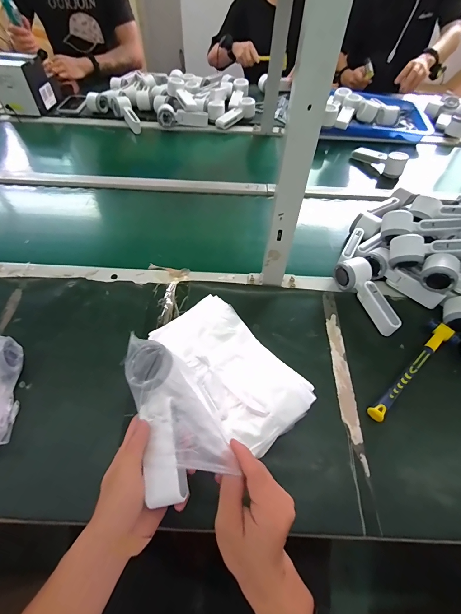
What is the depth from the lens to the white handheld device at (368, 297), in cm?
58.3
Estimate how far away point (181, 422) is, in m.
0.309
